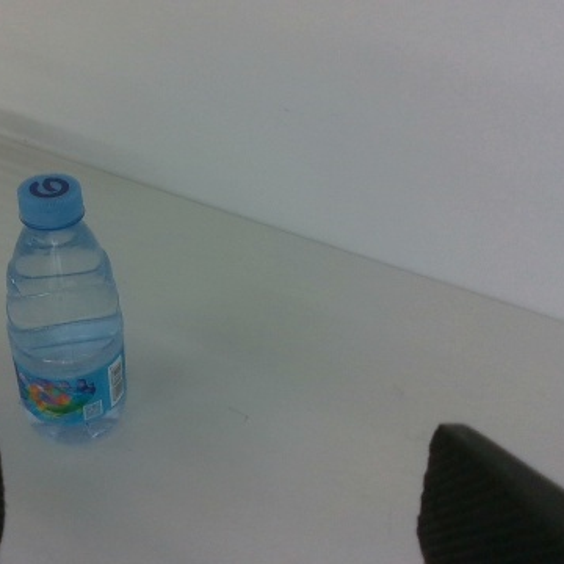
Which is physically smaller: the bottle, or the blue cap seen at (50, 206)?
The blue cap

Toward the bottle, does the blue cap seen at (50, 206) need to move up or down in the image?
Down

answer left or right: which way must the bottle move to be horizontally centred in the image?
Right

